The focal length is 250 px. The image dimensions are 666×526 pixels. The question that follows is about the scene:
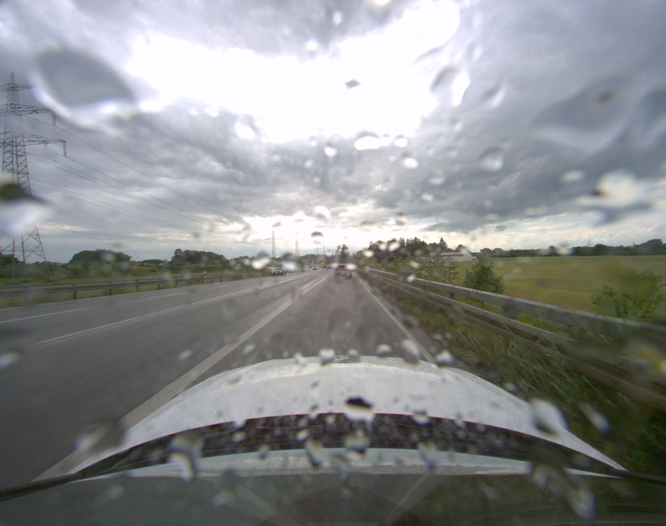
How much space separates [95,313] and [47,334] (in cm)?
302

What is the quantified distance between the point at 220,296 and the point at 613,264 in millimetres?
17256

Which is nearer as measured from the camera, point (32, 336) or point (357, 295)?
point (32, 336)

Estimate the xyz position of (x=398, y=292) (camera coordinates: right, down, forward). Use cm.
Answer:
(254, 129, 1049)

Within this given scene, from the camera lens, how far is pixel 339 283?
1916cm

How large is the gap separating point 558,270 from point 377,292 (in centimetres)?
9395

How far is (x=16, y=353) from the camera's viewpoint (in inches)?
173

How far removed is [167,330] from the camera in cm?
584

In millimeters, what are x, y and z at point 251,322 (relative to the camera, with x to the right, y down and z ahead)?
(-2241, 1553, 6446)

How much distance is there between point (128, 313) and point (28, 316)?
303 cm

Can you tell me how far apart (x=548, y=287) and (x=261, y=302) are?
46194mm

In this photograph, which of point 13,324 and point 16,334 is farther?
point 13,324

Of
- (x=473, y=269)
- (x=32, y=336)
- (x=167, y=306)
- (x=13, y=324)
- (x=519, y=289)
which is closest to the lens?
(x=32, y=336)

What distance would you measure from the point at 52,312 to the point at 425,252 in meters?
32.0

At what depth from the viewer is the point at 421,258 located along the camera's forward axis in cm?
3295

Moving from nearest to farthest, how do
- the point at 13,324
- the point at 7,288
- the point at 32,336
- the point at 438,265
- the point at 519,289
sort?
the point at 32,336
the point at 13,324
the point at 7,288
the point at 438,265
the point at 519,289

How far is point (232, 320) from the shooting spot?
673cm

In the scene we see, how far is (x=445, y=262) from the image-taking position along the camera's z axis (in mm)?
31596

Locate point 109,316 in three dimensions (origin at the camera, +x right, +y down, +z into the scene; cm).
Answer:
(-714, 169, 779)

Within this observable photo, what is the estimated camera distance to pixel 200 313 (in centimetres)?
788

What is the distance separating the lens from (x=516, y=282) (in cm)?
4724

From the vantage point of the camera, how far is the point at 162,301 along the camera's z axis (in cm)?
1114
